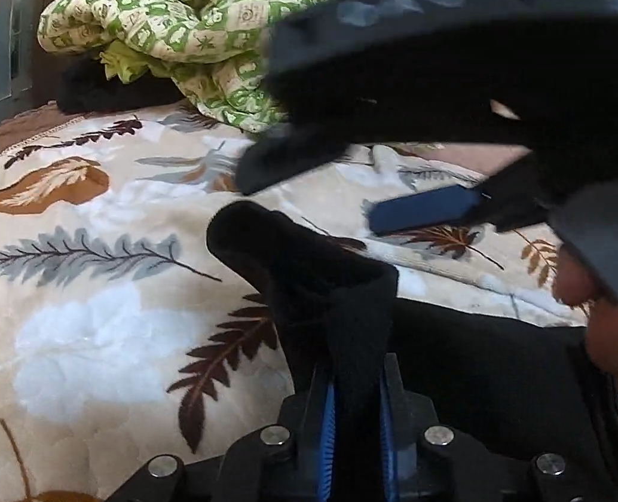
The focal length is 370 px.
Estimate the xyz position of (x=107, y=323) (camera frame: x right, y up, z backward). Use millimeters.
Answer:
(-121, -40, -193)

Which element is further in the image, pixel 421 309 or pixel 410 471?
pixel 421 309

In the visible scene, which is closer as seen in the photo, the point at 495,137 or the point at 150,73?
the point at 495,137

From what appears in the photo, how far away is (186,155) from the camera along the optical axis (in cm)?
40.5

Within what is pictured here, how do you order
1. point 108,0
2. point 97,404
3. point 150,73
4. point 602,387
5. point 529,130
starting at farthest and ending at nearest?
1. point 150,73
2. point 108,0
3. point 602,387
4. point 97,404
5. point 529,130

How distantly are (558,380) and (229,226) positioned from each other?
219 millimetres

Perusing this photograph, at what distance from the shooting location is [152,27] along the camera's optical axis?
39.8cm

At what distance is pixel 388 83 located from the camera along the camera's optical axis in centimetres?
7.2

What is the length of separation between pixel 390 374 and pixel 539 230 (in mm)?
433

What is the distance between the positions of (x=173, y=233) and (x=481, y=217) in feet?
0.711

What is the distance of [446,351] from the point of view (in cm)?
19.4

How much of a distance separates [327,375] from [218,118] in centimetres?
48.0

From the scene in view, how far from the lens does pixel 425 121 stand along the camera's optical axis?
9.1cm

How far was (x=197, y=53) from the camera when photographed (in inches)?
16.31

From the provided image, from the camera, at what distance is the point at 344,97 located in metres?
0.079

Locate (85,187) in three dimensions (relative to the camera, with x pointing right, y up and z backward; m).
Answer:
(-0.217, 0.062, -0.306)

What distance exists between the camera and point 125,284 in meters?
0.221

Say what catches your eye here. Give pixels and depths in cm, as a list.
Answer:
- black pants [464, 362]: 19.0 cm
- leaf-patterned blanket [75, 296]: 20.2 cm
- green checked quilt [219, 15]: 38.0 cm
